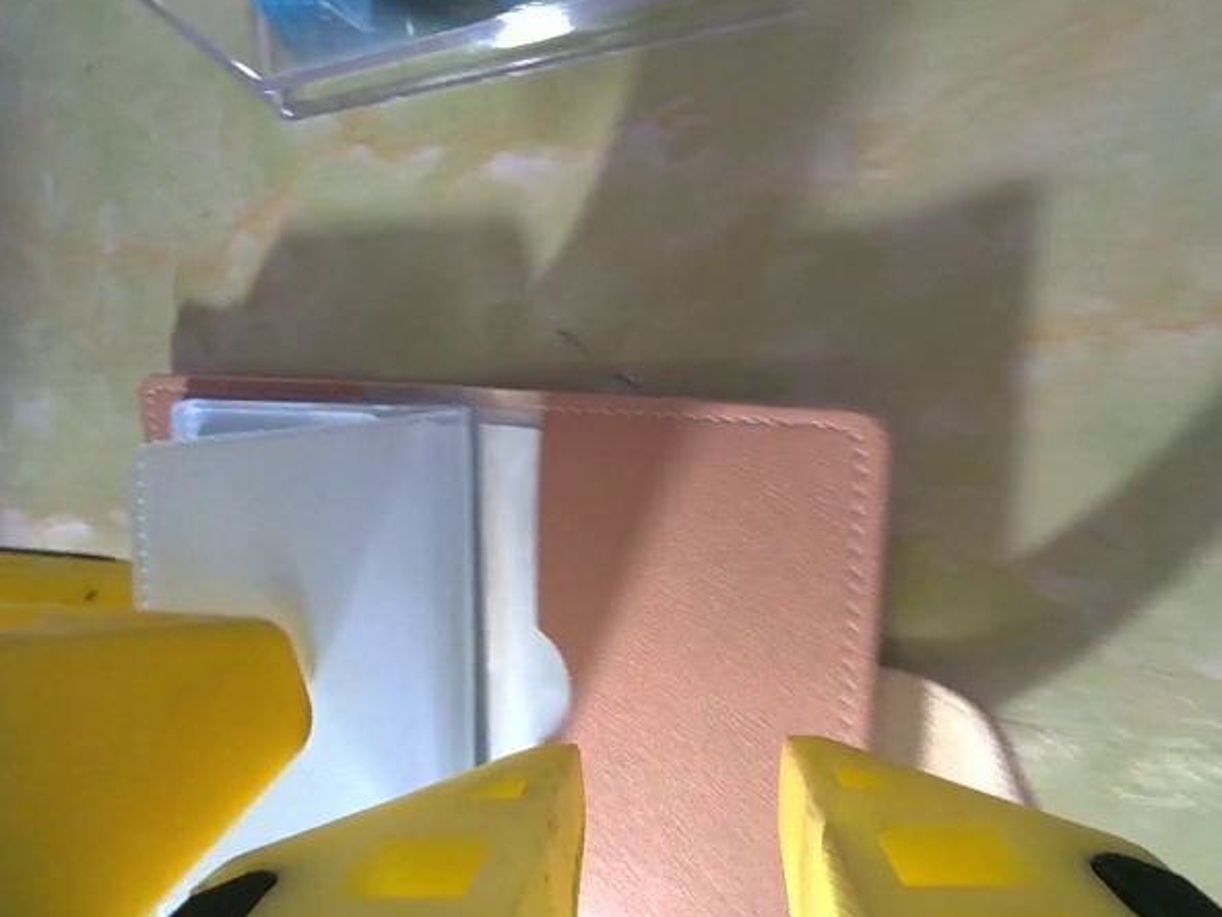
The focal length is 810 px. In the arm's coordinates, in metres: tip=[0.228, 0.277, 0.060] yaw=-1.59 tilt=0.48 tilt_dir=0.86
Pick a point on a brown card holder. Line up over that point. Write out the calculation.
Brown card holder: at (709, 542)
Going straight down, the gripper lands at: (760, 675)
Offset right in the image ≈ -0.008 m
Offset up in the image ≈ 0.020 m
Image right, in the arm's axes = (cos(yaw), sin(yaw)) = (cos(-1.59), sin(-1.59)) = (-0.019, -1.000)
Image up, in the arm's axes = (-sin(yaw), cos(yaw)) = (1.000, -0.019)
Move = offset right · image right + offset up · image up = -0.008 · (-0.019, -1.000) + 0.020 · (1.000, -0.019) = (0.020, 0.008) m
Goal = tip + move = (0.228, 0.277) + (0.020, 0.008) = (0.248, 0.285) m
Distance to move = √(0.020² + 0.008²) = 0.022 m
Lined up to begin with (within 0.02 m)? 0.022 ≥ 0.02, so no
